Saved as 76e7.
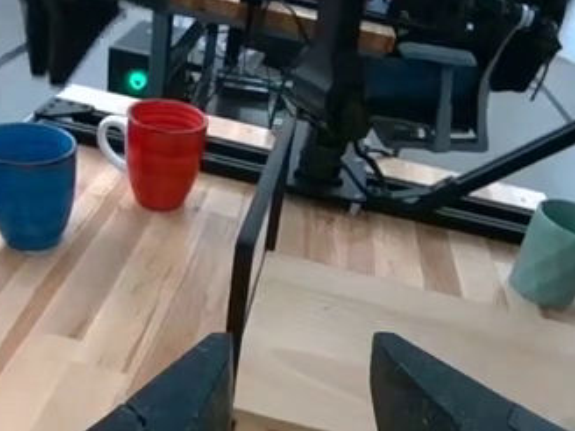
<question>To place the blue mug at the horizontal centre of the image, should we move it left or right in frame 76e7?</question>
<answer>right</answer>
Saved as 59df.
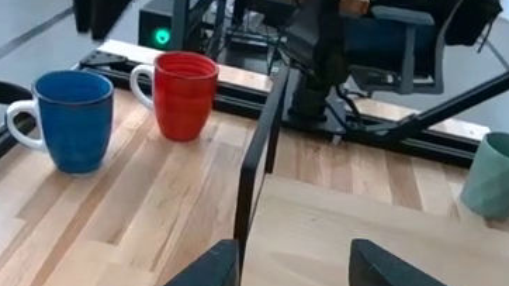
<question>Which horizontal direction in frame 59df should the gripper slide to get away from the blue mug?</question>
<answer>right</answer>
